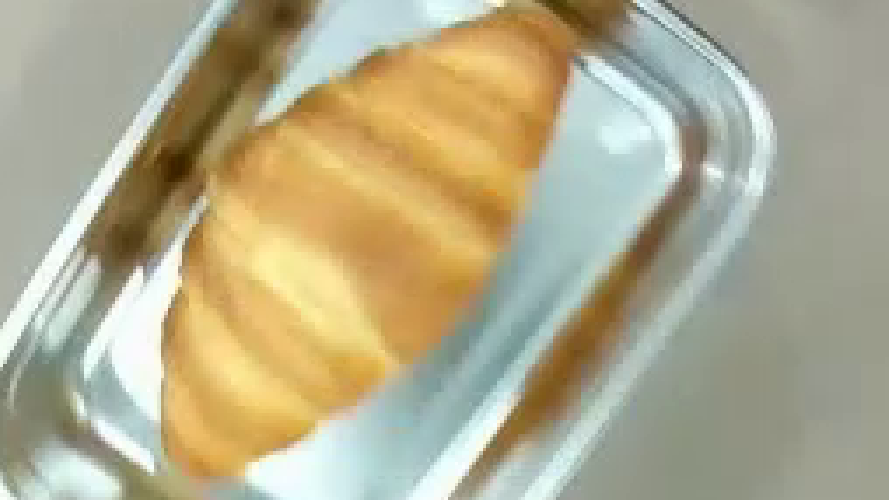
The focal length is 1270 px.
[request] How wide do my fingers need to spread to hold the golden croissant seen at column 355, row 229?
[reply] Close to 6.7 centimetres.
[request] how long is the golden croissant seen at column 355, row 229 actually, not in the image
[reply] Somewhere around 12.6 centimetres.
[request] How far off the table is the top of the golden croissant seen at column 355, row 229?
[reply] Its top is 4.8 centimetres up.
